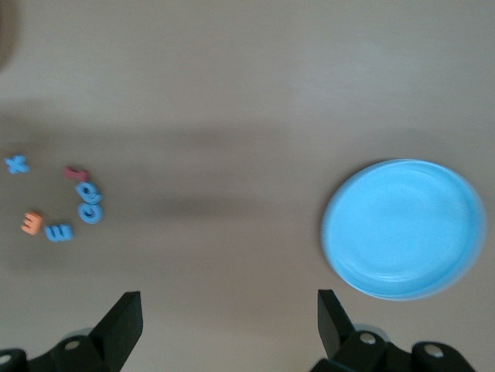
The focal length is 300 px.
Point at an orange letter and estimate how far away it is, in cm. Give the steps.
Location: (32, 222)
Edge pixels: (29, 233), (36, 212)
Size in the image = √((36 - 29)² + (233 - 212)²) = 22 px
Actual size ≈ 3.5 cm
Distance from the camera = focal length · actual size / size in the image = 300 · 3.5 / 22 = 47.7 cm
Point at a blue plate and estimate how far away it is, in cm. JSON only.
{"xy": [402, 230], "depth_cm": 40.8}
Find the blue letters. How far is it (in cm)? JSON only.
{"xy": [90, 200], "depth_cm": 43.5}
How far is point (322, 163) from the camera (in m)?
0.40
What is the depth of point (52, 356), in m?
0.10
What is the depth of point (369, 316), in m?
0.45
